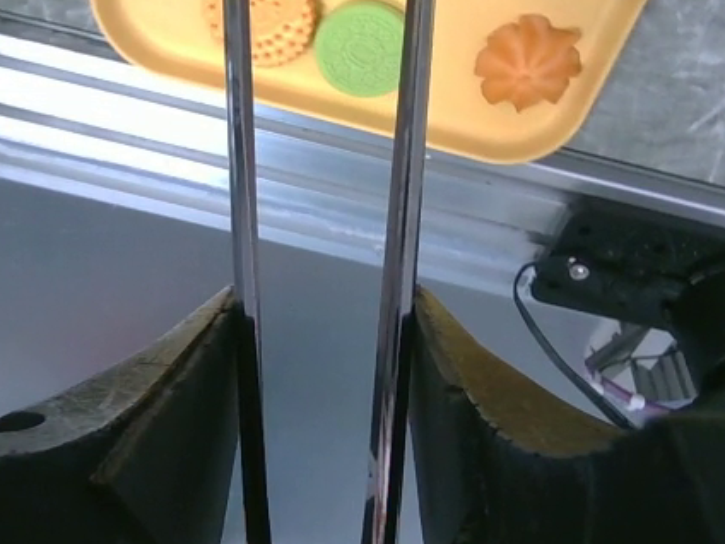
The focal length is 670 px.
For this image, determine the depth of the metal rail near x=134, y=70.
roughly 31.3 cm
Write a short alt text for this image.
Gripper fingers reach toward a yellow tray holding a few small, colourful moulded pieces.
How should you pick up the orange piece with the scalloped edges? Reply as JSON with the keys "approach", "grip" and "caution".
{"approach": "come down from above, clear of the tray's rim", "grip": "close both fingers gently on opposite sides of the piece", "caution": "use light force, as its scalloped edges may slip or be damaged"}
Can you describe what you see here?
Your two slim metallic fingers extend over a grey surface and a metal rail toward a yellow tray with a round green piece, a round orange piece and an orange flower-like piece, while a black device and a cable sit off to the right.
